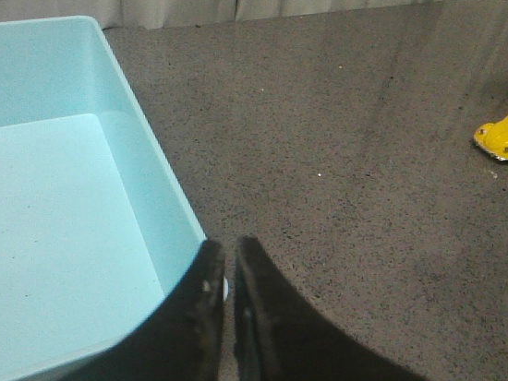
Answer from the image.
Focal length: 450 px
If someone wants to set a spoon beside the yellow beetle at (500, 138) on the side opposite the gripper, which side, left or right, in the camera's view should they use?
Right.
To centre the yellow beetle at (500, 138) in the frame, would a left or right pan of the camera help?
Right.
